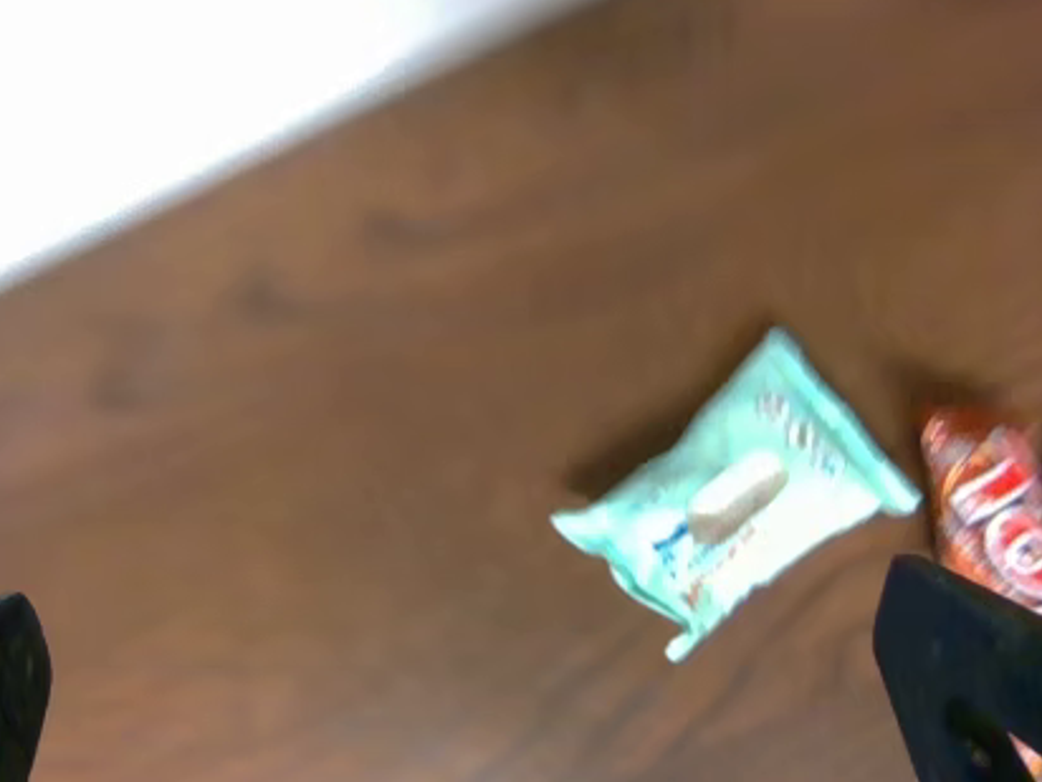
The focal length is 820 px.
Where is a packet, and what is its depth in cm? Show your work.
Position in the image: (775, 474)
Endpoints: (636, 595), (850, 414)
Apparent size = √((850 − 636)² + (595 − 414)²) = 280 px
True size ≈ 11.3 cm
Distance = focal length × true size ÷ apparent size = 820 × 11.3 ÷ 280 = 33.1 cm
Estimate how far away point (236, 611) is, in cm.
39.0
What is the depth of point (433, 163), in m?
0.41
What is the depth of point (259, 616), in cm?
38.7
